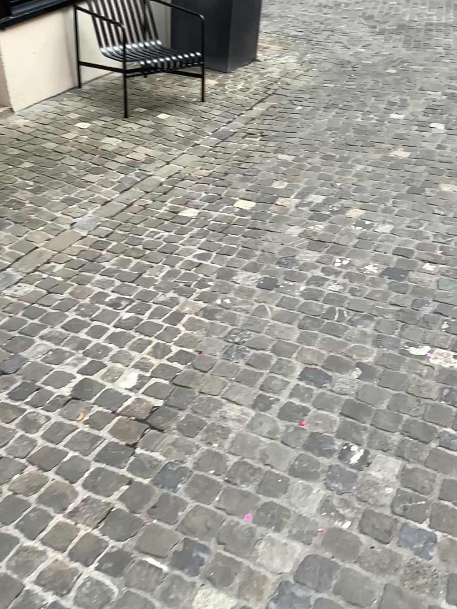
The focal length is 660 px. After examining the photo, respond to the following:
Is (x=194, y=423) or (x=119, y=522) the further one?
(x=194, y=423)

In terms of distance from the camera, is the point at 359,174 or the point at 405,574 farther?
the point at 359,174

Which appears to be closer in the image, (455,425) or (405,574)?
(405,574)

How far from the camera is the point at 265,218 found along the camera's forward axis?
345cm

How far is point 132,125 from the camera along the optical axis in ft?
15.7

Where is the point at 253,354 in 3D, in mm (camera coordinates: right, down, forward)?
(93, 187, 2442)

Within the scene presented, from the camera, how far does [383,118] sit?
4844 mm

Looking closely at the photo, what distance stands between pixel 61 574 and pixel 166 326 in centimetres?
115

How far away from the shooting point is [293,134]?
4607mm

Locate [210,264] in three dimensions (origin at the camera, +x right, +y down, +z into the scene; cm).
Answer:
(-9, -18, 306)

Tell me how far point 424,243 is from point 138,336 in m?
1.46

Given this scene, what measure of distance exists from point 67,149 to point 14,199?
79 centimetres

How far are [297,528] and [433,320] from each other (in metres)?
1.16

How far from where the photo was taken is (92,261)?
3.12 m

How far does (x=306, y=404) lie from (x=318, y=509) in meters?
0.45

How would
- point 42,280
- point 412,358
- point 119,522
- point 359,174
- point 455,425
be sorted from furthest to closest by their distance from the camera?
point 359,174 > point 42,280 > point 412,358 > point 455,425 > point 119,522

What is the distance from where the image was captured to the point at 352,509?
71.2 inches

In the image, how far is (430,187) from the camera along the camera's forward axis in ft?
12.1

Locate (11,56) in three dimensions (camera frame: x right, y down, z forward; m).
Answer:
(-1.49, -1.70, 4.59)

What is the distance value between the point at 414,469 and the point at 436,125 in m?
3.37

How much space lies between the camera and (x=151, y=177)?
3966 mm

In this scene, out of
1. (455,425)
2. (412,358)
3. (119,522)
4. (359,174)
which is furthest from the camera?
(359,174)

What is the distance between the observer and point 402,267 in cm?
294
